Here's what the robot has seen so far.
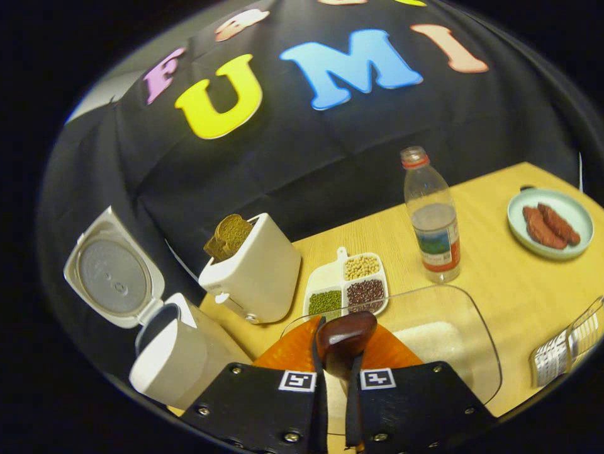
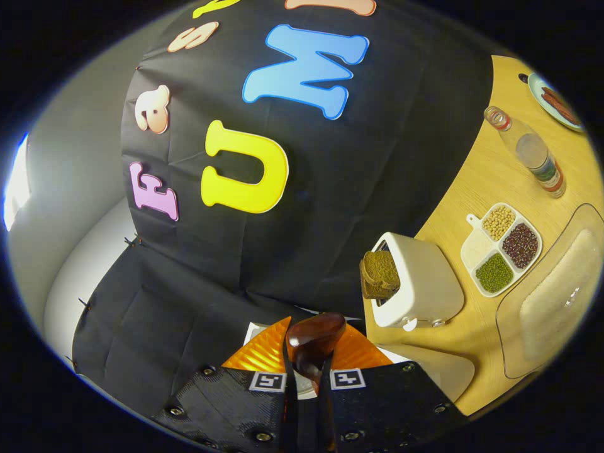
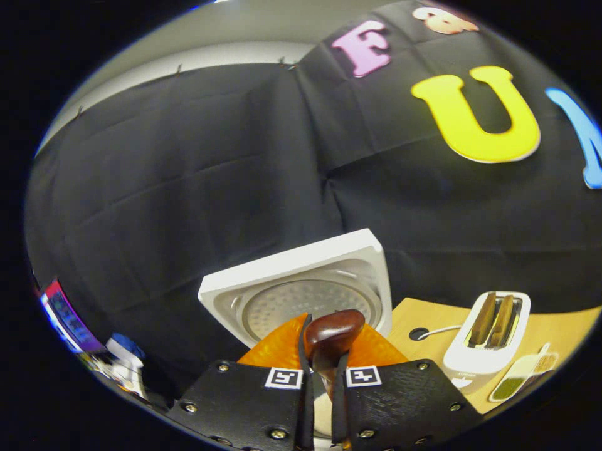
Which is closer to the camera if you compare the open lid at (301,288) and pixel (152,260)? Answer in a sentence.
It's the open lid at (301,288).
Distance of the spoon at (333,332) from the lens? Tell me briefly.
Looks like 84 millimetres.
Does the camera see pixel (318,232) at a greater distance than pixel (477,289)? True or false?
true
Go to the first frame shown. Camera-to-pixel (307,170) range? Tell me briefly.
Looks like 568 millimetres.
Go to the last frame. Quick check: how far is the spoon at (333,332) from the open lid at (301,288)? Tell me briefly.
About 142 millimetres.
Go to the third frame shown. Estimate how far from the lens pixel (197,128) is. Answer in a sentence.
I'd estimate 702 millimetres.
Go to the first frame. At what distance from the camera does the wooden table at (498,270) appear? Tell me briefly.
192 millimetres from the camera.
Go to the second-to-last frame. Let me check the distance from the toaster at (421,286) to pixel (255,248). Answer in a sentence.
It comes to 595 millimetres.
